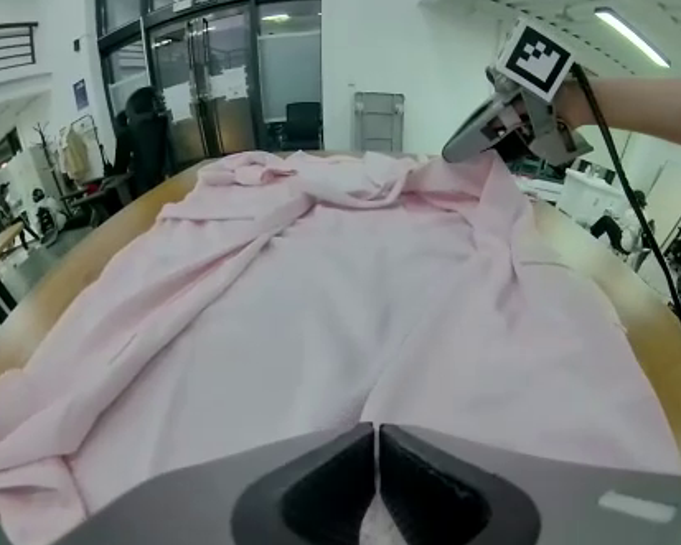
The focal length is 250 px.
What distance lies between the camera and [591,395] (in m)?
0.109

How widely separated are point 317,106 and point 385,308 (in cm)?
383.7

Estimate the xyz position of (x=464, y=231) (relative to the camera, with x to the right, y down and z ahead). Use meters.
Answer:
(0.158, -0.057, 0.299)

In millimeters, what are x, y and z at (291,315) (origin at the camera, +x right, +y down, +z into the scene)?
(-39, 33, 193)

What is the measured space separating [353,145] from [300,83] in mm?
1194

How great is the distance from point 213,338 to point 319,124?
3747 mm

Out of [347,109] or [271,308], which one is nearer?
[271,308]

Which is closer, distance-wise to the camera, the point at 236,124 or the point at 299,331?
the point at 299,331

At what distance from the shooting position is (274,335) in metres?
0.179

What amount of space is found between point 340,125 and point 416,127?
3.399ft

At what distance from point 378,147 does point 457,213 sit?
132.60 inches

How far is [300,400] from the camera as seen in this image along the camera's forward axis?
135 mm

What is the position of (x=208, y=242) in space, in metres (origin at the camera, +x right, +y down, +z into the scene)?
(-0.159, -0.038, 0.290)

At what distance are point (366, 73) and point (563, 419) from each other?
3821mm

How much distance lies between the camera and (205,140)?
354.1 cm

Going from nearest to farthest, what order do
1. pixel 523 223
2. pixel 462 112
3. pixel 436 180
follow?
pixel 523 223
pixel 436 180
pixel 462 112

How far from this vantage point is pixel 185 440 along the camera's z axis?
116mm

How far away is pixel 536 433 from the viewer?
100 millimetres

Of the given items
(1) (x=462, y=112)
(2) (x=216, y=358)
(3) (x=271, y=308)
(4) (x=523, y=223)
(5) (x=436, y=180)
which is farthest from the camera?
(1) (x=462, y=112)

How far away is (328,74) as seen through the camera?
2861mm

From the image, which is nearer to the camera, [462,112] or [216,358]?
[216,358]

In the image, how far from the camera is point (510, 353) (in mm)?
148

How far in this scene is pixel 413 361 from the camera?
151mm
